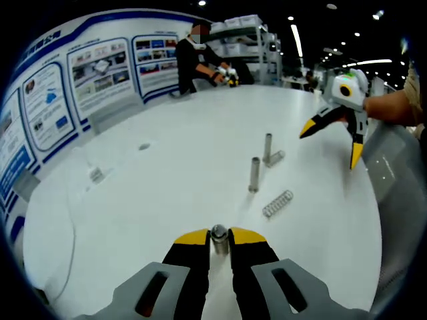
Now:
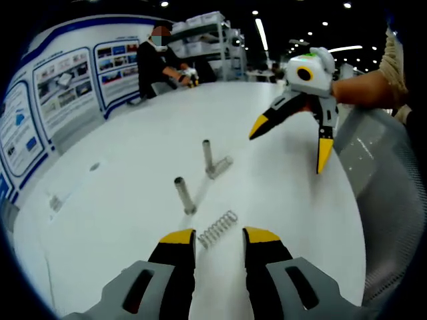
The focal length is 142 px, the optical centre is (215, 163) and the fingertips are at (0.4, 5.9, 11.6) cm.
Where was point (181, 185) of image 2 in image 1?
[256, 163]
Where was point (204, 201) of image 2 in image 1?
[264, 184]
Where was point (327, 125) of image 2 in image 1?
[359, 133]
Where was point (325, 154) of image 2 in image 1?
[357, 155]
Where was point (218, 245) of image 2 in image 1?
[276, 218]
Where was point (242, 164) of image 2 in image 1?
[291, 158]
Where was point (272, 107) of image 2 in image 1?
[318, 114]
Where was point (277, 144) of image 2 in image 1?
[317, 146]
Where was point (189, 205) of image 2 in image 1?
[255, 183]
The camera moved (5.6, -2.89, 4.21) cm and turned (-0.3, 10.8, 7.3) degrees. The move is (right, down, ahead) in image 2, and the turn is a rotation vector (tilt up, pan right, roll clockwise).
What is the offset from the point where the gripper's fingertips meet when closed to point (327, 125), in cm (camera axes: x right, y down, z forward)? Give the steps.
Same point in image 1: (359, 133)
Lens distortion: too large to triangulate
Estimated depth ≈ 15.1 cm
Right of the camera ≈ 16.0 cm
Down from the camera ≈ -5.4 cm
From the fingertips = (right, down, depth) − fingertips = (16.0, -5.4, 15.1) − (0.4, 5.9, 11.6) = (15.6, -11.3, 3.5) cm
Would closing now pinch that exact spot? no
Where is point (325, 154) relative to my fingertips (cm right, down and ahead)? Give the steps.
Same point in image 1: (357, 155)
Lens distortion: too large to triangulate
Estimated depth ≈ 14.5 cm
Right of the camera ≈ 14.4 cm
Down from the camera ≈ -1.2 cm
From the fingertips = (right, down, depth) − fingertips = (14.4, -1.2, 14.5) − (0.4, 5.9, 11.6) = (14.0, -7.1, 2.9) cm
Would closing now pinch that exact spot? no
